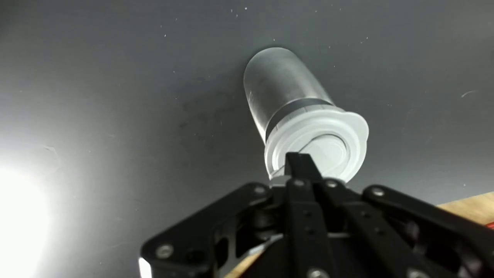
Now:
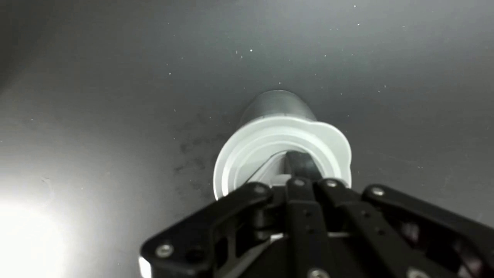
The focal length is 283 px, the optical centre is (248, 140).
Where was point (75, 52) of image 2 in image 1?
[56, 16]
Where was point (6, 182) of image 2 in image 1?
[6, 154]
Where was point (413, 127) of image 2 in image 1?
[387, 73]
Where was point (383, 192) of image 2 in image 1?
on the gripper
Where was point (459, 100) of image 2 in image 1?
[427, 47]
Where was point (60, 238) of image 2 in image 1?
[75, 197]
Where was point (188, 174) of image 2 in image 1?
[192, 129]
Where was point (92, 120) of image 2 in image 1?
[88, 88]
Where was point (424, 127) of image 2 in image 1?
[396, 72]
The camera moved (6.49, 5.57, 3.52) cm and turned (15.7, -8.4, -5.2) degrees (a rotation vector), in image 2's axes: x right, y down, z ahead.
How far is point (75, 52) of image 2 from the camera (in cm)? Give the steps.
In image 1: (56, 16)
Lens distortion: small
Without the rotation = (56, 16) rotated by (-15.7, 8.4, 5.2) degrees = (130, 94)
Shift in x = 130 - 75 = 55 px
Pixels from centre = 130 - 248 = -118 px
Depth = (focal length · move right - pixels from centre · move ahead) / shift = (283 · 6.49 - (-118) · 3.52) / 55 = (1836.67 - (-415.36)) / 55 = 2252.03 / 55 = 40.9 cm
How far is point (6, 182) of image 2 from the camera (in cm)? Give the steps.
In image 1: (6, 154)
Lens distortion: small
Without the rotation = (6, 154) rotated by (-15.7, 8.4, 5.2) degrees = (59, 210)
Shift in x = 59 - 6 = 53 px
Pixels from centre = 59 - 248 = -189 px
Depth = (focal length · move right - pixels from centre · move ahead) / shift = (283 · 6.49 - (-189) · 3.52) / 53 = (1836.67 - (-665.28)) / 53 = 2501.95 / 53 = 47.2 cm
